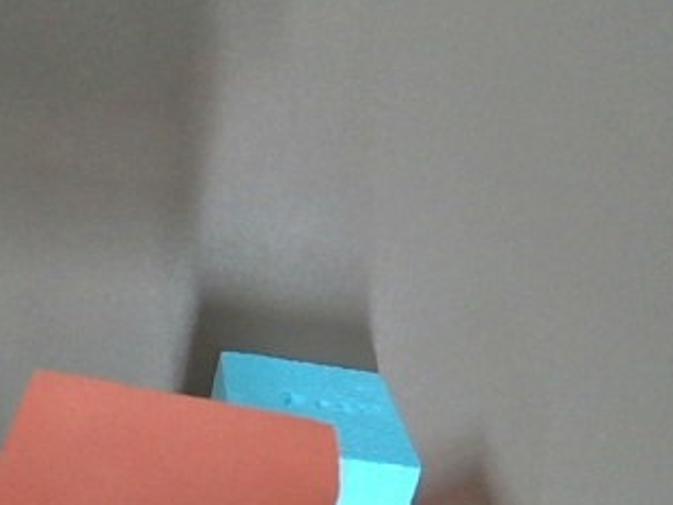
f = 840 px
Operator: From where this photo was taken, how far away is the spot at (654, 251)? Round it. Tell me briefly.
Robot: Depth: 31cm.
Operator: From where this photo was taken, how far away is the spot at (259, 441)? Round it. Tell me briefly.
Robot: Depth: 15cm.
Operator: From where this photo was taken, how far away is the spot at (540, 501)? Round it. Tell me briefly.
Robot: Depth: 34cm.
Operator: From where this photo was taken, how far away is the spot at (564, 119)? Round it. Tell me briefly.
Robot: Depth: 29cm.
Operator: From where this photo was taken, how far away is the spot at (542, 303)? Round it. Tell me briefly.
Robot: Depth: 31cm.
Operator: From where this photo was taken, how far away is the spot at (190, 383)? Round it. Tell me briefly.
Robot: Depth: 30cm.
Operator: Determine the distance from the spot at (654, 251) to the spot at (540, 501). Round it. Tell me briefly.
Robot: Estimated: 11cm.
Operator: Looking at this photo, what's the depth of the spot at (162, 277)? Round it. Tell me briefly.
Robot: That's 28cm.
